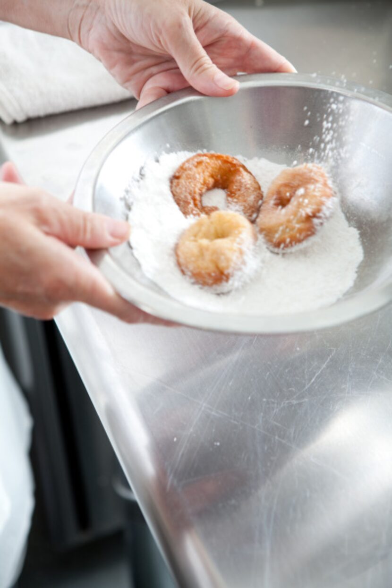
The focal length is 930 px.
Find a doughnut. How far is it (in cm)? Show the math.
Pixel: (211, 179)
Opposite edges: (171, 179), (261, 191)
Size in the image = √((261 - 171)² + (191 - 179)²) = 91 px
True size ≈ 7.9 cm
Distance = focal length · true size / size in the image = 930 · 7.9 / 91 = 80.7 cm
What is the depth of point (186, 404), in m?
0.721
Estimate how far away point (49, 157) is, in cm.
95.6
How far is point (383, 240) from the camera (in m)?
0.771
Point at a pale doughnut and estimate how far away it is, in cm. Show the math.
Pixel: (215, 247)
Opposite edges: (184, 273), (247, 220)
Size in the image = √((247 - 184)² + (273 - 220)²) = 82 px
True size ≈ 6.6 cm
Distance = focal length · true size / size in the image = 930 · 6.6 / 82 = 74.9 cm
